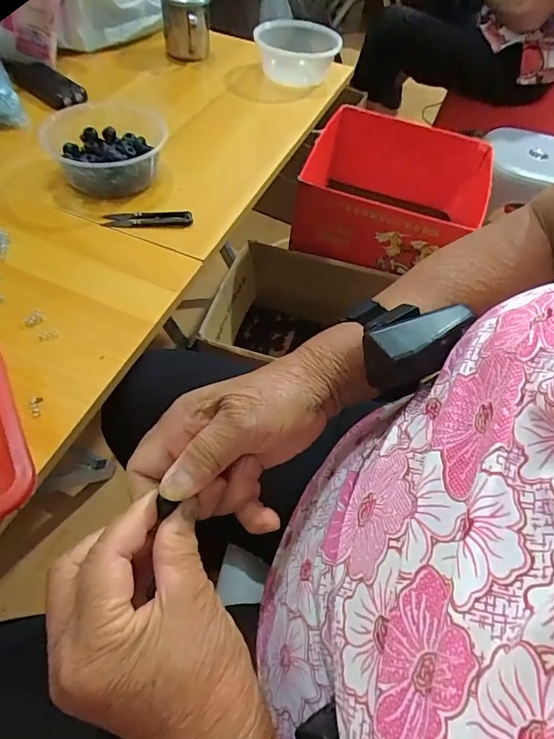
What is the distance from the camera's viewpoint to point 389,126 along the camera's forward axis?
1.075m

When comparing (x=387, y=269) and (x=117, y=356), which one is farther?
(x=387, y=269)

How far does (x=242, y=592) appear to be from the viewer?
420 mm

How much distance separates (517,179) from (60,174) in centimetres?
101.7

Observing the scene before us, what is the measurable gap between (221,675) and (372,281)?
2.839 ft

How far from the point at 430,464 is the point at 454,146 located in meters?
1.209

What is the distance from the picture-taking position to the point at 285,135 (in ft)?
2.619

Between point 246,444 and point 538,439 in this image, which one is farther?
point 246,444

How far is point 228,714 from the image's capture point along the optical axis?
0.630ft

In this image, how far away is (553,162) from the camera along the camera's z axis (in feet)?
3.729

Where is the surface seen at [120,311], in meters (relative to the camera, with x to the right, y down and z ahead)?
(-0.156, -0.058, 0.447)

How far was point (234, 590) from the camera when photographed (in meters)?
0.419

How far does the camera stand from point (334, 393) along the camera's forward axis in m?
0.274

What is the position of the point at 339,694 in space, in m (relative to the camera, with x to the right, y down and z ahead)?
(0.026, 0.136, 0.189)

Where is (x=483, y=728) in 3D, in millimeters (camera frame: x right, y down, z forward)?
(58, 100, 125)

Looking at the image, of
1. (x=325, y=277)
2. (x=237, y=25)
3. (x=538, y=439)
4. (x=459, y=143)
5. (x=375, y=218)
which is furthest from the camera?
(x=237, y=25)

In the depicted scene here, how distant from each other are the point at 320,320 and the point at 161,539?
0.910 metres

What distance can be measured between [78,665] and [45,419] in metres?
0.235

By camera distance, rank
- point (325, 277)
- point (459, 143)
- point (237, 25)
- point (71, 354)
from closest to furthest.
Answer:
point (71, 354)
point (325, 277)
point (459, 143)
point (237, 25)

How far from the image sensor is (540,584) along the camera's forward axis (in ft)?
0.469

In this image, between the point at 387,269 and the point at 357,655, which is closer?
the point at 357,655

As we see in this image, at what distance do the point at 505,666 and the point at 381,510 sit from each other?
8.7cm

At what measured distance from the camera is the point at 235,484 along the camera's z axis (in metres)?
0.264
